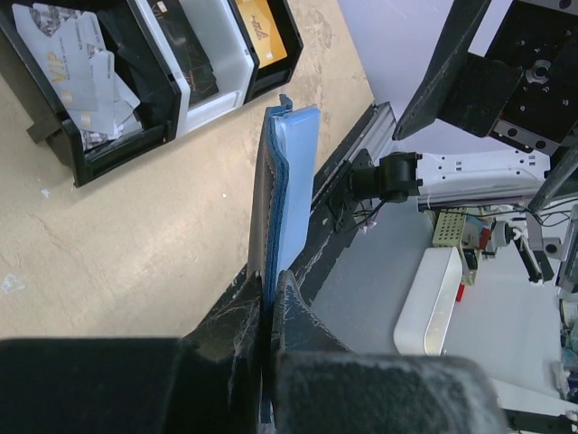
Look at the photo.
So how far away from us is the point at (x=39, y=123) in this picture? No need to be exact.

30cm, roughly.

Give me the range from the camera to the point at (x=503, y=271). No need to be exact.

The depth is 319cm.

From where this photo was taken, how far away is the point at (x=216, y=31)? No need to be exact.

Maybe 43cm.

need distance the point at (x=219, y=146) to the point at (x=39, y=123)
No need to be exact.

~22cm

